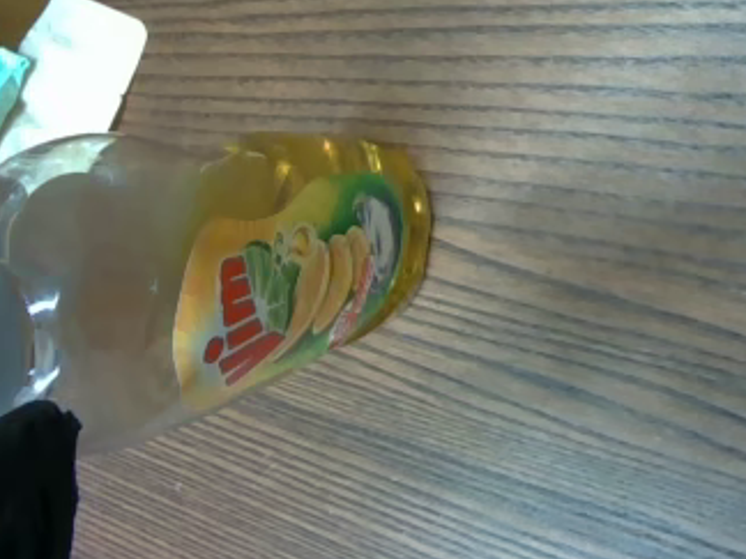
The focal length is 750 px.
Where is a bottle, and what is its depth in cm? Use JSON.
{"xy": [141, 274], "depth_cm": 12.8}
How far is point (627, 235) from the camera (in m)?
0.218
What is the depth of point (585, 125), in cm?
22.1
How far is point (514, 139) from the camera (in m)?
0.229
